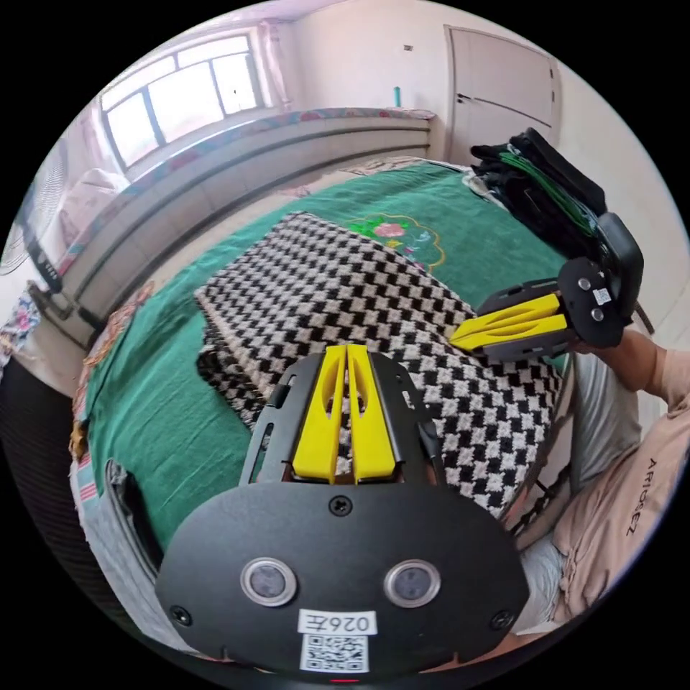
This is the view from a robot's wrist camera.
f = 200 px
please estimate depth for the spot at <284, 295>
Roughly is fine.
31 cm.
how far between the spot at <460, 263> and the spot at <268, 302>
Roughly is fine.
42 cm.
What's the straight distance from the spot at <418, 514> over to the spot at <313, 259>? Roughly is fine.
35 cm.
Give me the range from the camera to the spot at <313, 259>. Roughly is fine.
32 cm.
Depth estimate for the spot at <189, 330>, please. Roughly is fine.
40 cm.
